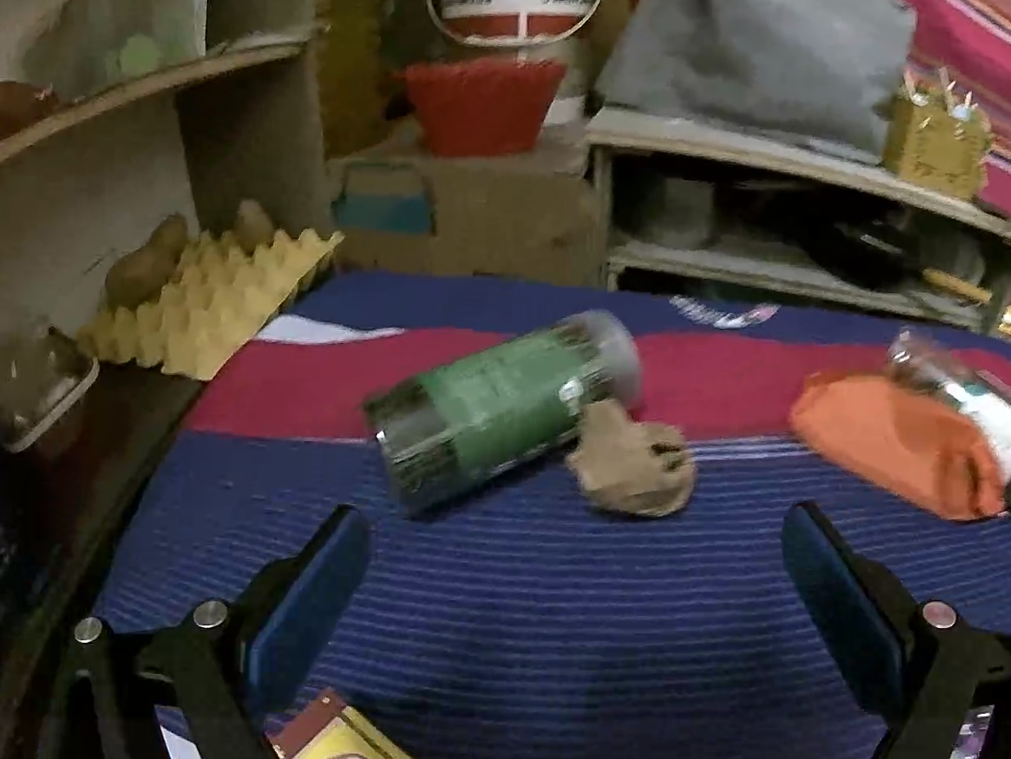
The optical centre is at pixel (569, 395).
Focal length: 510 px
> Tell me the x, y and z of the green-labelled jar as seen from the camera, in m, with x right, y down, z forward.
(-0.048, 0.023, 0.203)
